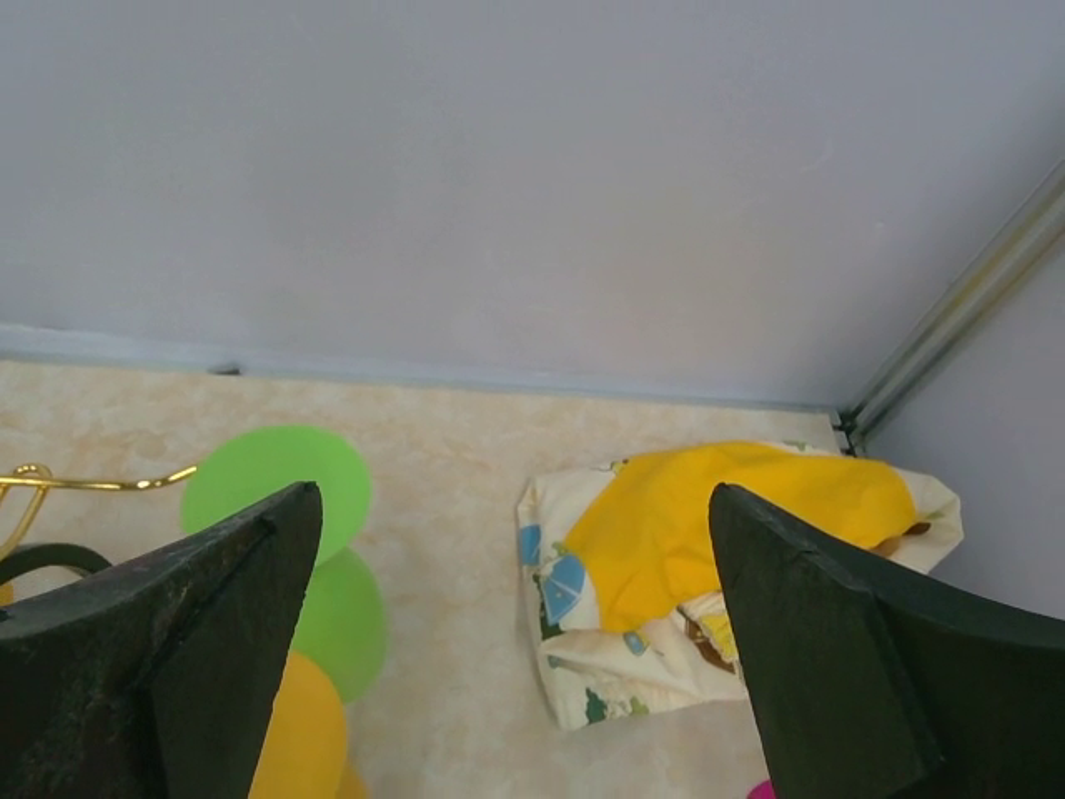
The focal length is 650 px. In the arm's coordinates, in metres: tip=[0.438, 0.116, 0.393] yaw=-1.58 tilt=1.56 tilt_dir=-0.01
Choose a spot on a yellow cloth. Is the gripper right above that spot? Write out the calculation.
Yellow cloth: at (641, 536)
Spot straight below the gripper: (455, 782)
Offset right in the picture ≈ 0.123 m
Offset up in the picture ≈ 0.148 m
Picture right, in the arm's axes = (cos(yaw), sin(yaw)) = (cos(-1.58), sin(-1.58)) = (-0.009, -1.000)
Picture up, in the arm's axes = (-sin(yaw), cos(yaw)) = (1.000, -0.009)
Move = offset right * picture right + offset up * picture up = 0.123 * (-0.009, -1.000) + 0.148 * (1.000, -0.009) = (0.147, -0.124) m
Target = tip + move = (0.438, 0.116) + (0.147, -0.124) = (0.585, -0.008) m
Length of the move = sqrt(0.147^2 + (-0.124)^2) = 0.192 m
Lined up (within 0.02 m)? 0.192 >= 0.02, so no
